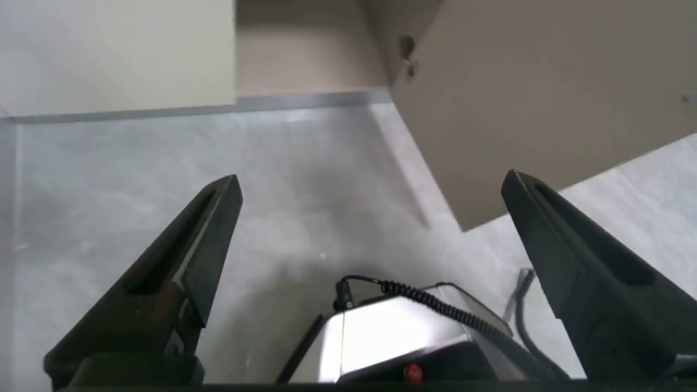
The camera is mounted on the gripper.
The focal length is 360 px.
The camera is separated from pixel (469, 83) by 0.633 meters.
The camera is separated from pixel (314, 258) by 0.804 meters.
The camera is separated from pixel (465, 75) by 0.640 meters.
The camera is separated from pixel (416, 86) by 0.770 meters.
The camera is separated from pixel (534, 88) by 0.522 meters.
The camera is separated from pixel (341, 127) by 0.935 meters.
